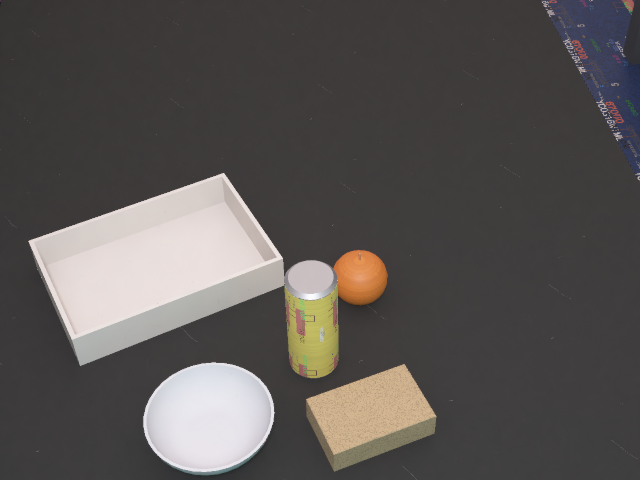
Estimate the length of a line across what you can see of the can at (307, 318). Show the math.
True span ~ 5.0 cm
Endpoints: (287, 319), (337, 318)
Apparent span = sqrt((337 - 287)**2 + (319 - 318)**2) = 50 px
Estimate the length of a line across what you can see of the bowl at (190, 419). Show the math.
True span ~ 12.8 cm
Endpoints: (144, 419), (273, 419)
Apparent span = 273 - 144 = 129 px
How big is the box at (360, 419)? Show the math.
True span ~ 11.4 cm
Endpoints: (317, 436), (423, 396)
Apparent span = sqrt((423 - 317)**2 + (436 - 396)**2) = 113 px
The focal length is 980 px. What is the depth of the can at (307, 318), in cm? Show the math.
Distance from the camera = focal length * true span / apparent span = 980 * 5.0 / 50 = 98.0 cm
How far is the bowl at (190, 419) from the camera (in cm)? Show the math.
Distance from the camera = focal length * true span / apparent span = 980 * 12.8 / 129 = 97.2 cm
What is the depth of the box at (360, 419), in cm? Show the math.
Distance from the camera = focal length * true span / apparent span = 980 * 11.4 / 113 = 98.9 cm
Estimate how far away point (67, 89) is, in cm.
141.9
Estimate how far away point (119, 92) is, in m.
1.412
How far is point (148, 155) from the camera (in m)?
1.312
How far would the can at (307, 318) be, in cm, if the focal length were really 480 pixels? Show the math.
Distance from the camera = focal length * true span / apparent span = 480 * 5.0 / 50 = 48.0 cm
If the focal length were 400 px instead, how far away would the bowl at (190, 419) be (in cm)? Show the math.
Distance from the camera = focal length * true span / apparent span = 400 * 12.8 / 129 = 39.7 cm
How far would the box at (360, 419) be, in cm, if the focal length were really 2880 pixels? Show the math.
Distance from the camera = focal length * true span / apparent span = 2880 * 11.4 / 113 = 290.5 cm
